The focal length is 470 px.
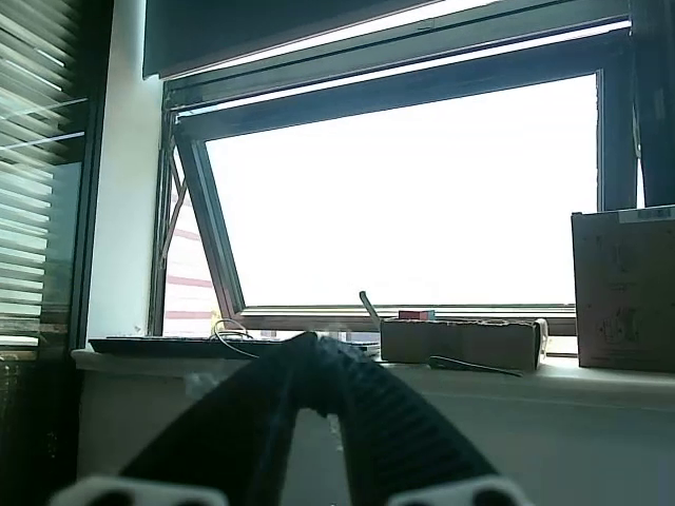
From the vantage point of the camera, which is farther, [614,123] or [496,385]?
[614,123]

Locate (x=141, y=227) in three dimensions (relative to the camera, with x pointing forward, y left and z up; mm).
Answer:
(878, 383, 48)

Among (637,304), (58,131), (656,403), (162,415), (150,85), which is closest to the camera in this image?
(656,403)

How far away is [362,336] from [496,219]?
37.1 cm

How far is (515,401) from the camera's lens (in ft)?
1.72

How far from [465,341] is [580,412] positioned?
5.33 inches

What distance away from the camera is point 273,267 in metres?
1.08

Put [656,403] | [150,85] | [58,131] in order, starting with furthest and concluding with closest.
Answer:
[150,85] > [58,131] > [656,403]

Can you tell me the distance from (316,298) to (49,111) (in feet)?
2.01

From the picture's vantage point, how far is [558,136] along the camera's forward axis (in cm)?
80.6

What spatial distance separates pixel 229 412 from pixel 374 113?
84.0 cm

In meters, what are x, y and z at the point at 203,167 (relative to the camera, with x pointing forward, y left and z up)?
(0.981, 0.302, 0.178)

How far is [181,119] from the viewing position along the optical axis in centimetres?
96.7

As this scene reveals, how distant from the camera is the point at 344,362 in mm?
115

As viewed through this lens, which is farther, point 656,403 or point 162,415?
point 162,415

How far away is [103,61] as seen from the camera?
81.4 cm

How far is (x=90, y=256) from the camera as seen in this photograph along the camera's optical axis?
77.5cm

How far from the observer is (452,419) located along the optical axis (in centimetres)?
55.5

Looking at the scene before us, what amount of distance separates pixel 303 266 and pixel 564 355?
1.893 feet

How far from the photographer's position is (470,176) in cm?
87.5

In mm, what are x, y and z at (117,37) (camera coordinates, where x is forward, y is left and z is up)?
(832, 405, 377)

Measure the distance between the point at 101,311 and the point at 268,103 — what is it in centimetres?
47.6

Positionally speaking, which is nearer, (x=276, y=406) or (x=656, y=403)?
(x=276, y=406)
